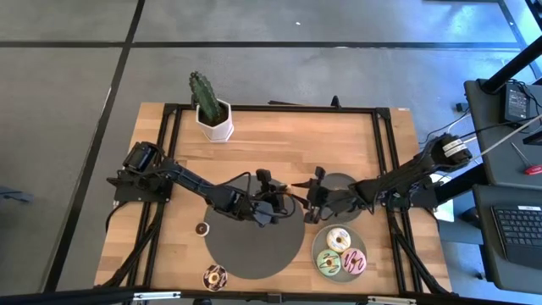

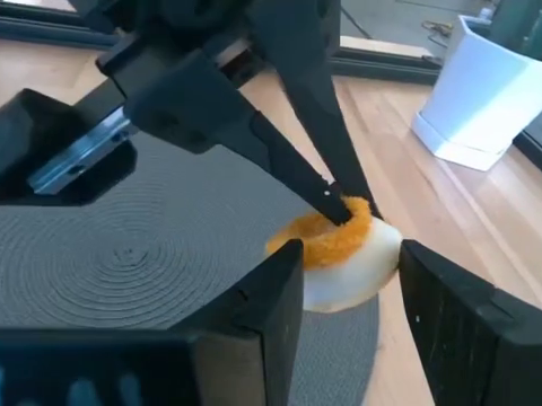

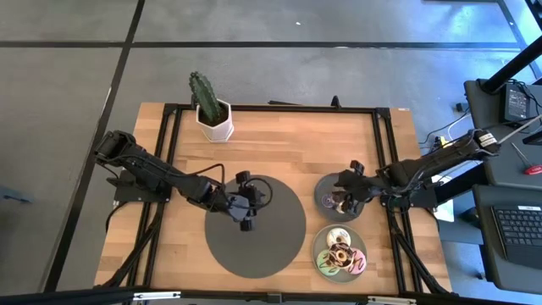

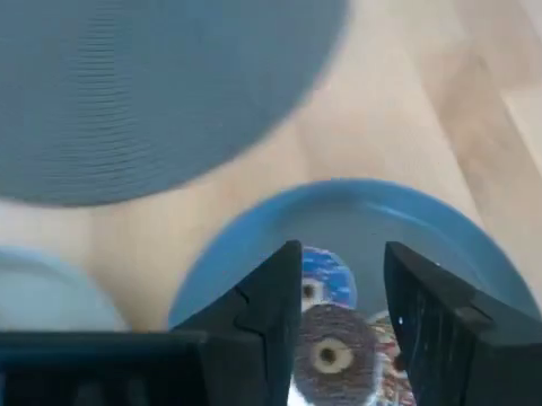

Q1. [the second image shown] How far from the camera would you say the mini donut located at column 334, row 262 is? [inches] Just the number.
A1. 4.3

